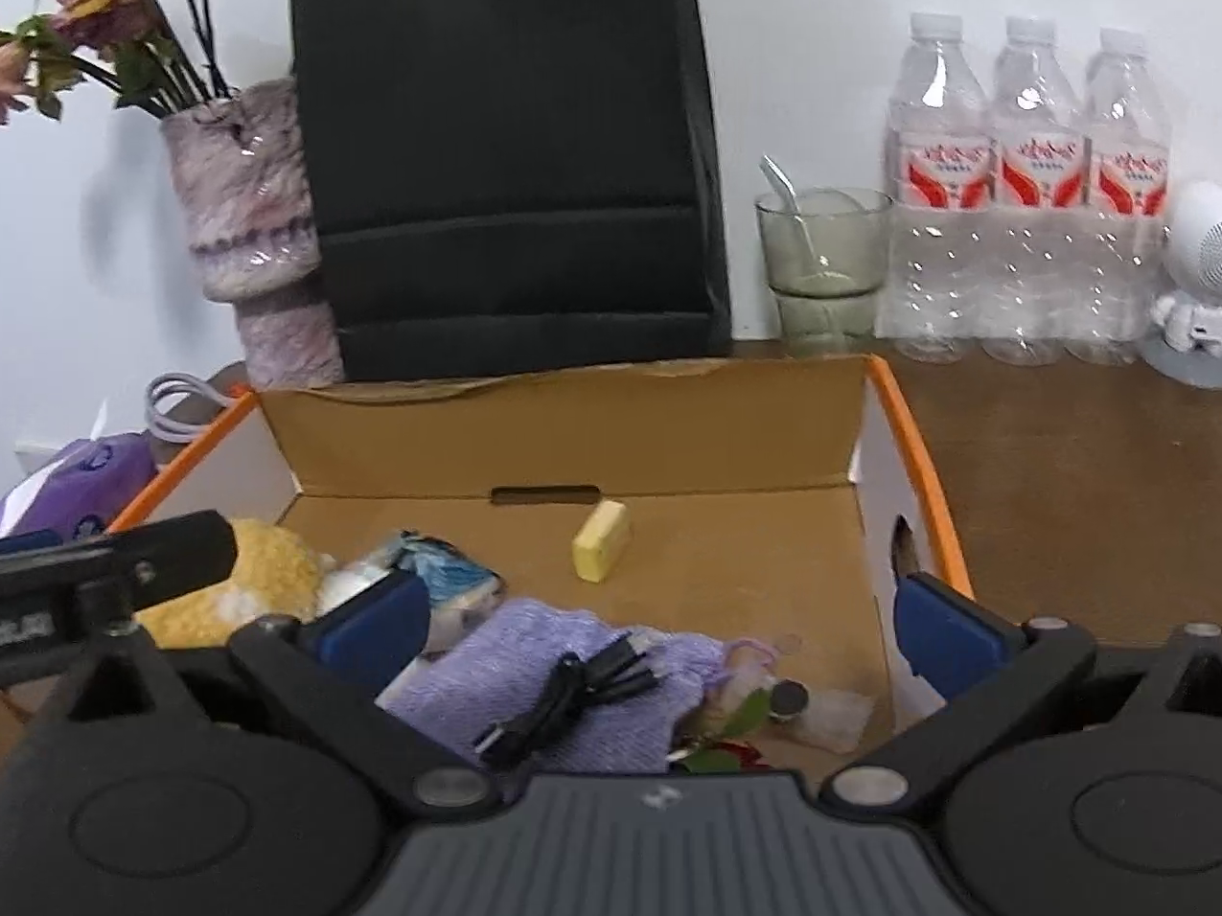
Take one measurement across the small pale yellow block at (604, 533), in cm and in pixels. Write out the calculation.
True span ≈ 3.7 cm
Edges: (579, 576), (623, 504)
Span in pixels = sqrt((623 - 579)^2 + (576 - 504)^2) = 84 px
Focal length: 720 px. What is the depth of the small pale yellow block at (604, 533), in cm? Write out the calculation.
Distance from the camera = focal length * true span / span in pixels = 720 * 3.7 / 84 = 31.7 cm
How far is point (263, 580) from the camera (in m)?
0.217
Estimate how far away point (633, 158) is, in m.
0.358
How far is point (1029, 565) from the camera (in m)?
0.276
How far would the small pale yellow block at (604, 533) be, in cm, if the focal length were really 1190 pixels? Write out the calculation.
Distance from the camera = focal length * true span / span in pixels = 1190 * 3.7 / 84 = 52.4 cm
